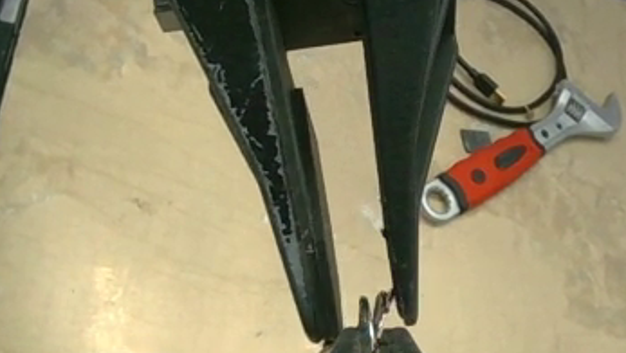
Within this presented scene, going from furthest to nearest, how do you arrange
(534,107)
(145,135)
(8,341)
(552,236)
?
1. (534,107)
2. (552,236)
3. (145,135)
4. (8,341)

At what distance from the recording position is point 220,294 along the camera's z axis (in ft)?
1.59

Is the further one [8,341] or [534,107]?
[534,107]

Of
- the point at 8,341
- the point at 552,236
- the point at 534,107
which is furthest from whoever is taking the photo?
the point at 534,107

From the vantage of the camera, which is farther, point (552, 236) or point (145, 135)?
point (552, 236)

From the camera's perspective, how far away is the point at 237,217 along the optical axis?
519mm

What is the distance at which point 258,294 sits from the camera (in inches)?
19.48

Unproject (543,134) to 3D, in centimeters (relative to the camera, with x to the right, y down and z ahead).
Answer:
(19.4, -3.6, 64.3)

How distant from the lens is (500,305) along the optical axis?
21.66 inches

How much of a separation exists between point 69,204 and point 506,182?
0.32m

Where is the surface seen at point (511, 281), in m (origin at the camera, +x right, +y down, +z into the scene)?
(0.146, 0.078, 0.566)

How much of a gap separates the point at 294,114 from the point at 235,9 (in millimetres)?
28

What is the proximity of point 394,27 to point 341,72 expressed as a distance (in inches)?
18.65

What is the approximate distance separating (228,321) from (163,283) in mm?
45

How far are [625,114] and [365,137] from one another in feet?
0.94

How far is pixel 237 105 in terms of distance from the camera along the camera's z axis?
15.4 centimetres

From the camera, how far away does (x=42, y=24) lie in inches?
21.58

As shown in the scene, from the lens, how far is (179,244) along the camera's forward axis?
0.49 metres

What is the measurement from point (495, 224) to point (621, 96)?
0.24 metres

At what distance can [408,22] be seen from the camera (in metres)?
0.14

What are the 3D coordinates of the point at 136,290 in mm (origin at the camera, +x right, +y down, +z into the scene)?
(-102, 67, 470)

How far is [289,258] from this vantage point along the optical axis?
0.17 m
